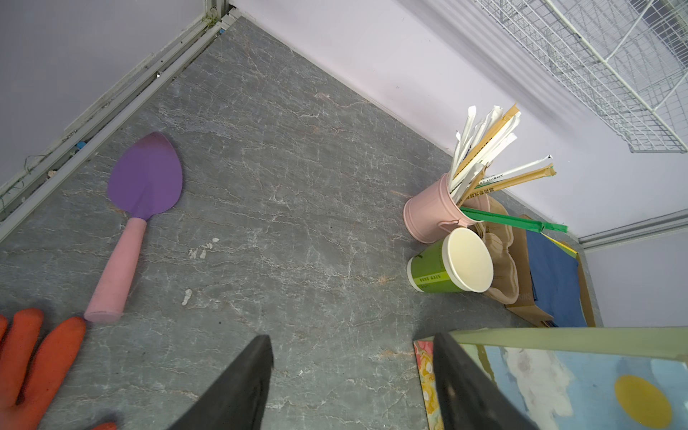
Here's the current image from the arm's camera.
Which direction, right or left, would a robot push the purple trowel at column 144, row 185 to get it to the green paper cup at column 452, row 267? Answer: right
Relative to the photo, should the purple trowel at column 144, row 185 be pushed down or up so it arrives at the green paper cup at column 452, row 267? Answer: down
